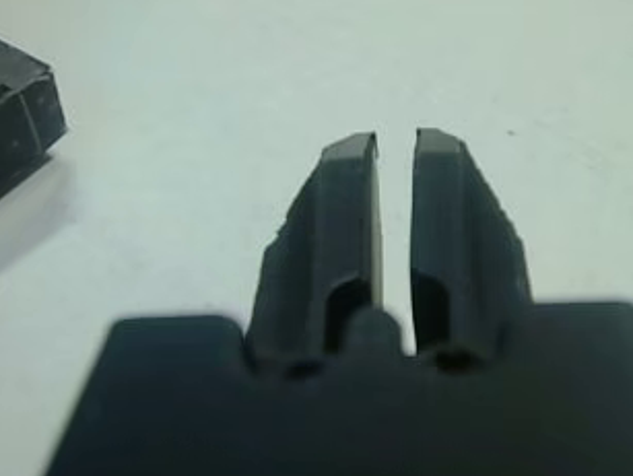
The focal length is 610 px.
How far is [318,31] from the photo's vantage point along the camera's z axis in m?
0.267

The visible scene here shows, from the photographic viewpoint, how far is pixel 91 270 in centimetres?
17.6

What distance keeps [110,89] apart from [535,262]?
6.33 inches

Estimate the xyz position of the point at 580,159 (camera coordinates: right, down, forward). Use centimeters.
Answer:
(11.7, -3.4, 25.8)

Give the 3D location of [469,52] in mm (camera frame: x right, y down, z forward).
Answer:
(75, -91, 288)

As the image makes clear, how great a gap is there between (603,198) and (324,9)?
0.153 metres

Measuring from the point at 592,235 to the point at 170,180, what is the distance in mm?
157

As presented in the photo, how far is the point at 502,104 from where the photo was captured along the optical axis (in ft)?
0.883

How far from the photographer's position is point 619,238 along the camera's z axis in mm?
233

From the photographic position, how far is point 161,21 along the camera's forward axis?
0.246 m

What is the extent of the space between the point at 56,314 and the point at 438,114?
0.530 feet

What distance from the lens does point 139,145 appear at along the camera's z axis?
0.205m

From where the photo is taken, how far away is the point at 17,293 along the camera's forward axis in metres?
0.167

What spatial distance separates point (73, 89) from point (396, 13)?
0.159 meters

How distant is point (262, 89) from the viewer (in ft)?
0.772

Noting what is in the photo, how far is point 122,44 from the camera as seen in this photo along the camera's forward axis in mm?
232

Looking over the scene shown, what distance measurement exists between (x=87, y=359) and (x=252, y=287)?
1.79 inches

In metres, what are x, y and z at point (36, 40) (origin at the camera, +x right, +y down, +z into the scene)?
(-0.099, -0.070, 0.224)
